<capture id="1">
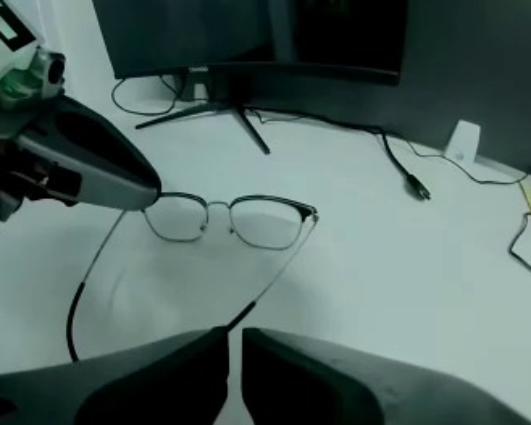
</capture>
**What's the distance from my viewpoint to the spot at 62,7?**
43.8 centimeters

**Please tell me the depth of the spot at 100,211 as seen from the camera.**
25.5 centimeters

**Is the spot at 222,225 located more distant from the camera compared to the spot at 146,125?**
Nope

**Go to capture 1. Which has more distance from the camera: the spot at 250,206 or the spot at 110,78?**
The spot at 110,78

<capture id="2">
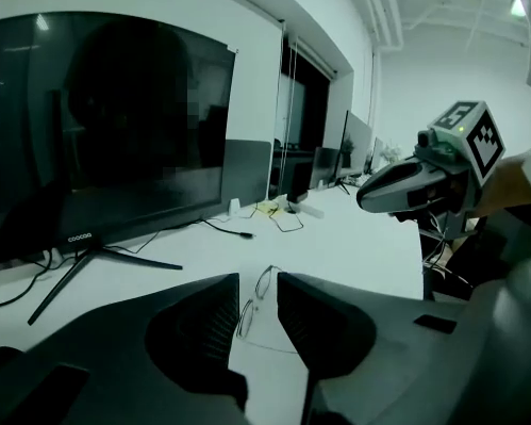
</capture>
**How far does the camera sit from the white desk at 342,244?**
46.5 centimeters

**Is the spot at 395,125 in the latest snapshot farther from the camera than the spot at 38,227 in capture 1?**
Yep

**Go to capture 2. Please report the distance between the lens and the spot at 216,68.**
23.5 centimeters

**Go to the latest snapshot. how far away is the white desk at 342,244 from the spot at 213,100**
50.7 centimeters

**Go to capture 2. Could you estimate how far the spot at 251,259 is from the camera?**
37.9 centimeters

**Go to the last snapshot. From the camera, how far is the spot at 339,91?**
123.9 centimeters

